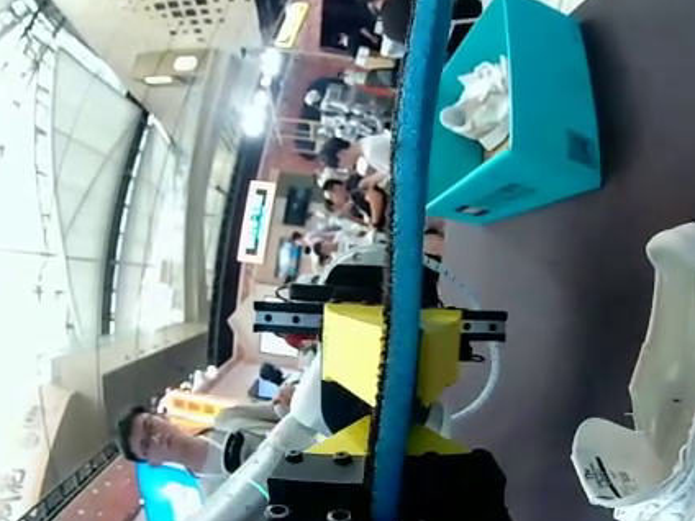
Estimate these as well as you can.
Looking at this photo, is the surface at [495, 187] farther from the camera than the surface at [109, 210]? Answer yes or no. no
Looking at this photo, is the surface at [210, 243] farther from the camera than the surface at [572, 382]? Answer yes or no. yes
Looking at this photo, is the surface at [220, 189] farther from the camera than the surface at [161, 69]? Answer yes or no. yes
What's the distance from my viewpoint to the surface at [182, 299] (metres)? approximately 6.66 metres
